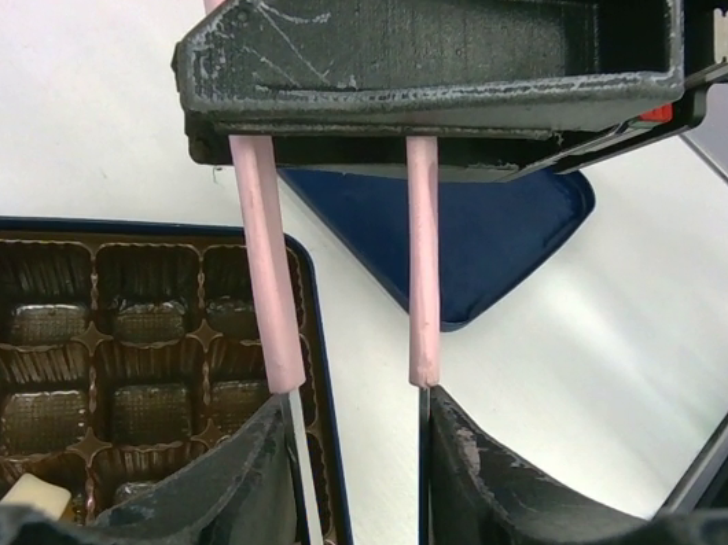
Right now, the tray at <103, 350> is 5 inches from the gripper tips.
